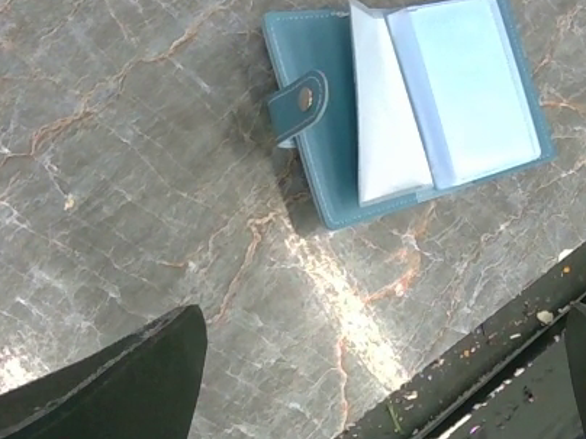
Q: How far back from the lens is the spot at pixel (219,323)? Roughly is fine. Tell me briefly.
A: It's roughly 301 millimetres from the lens.
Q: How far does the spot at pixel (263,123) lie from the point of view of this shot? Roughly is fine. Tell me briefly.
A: About 315 millimetres from the camera.
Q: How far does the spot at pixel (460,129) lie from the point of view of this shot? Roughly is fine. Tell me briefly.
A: Somewhere near 326 millimetres.
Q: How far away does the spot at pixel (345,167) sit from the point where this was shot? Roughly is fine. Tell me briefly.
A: It's 295 millimetres away.
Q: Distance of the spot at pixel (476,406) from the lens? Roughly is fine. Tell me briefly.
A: Maybe 328 millimetres.
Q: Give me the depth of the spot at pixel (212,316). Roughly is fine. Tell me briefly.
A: Its depth is about 300 millimetres.
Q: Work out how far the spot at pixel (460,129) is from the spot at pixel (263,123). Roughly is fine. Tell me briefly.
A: approx 103 millimetres
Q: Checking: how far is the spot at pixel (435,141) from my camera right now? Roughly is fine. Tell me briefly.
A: Roughly 324 millimetres.
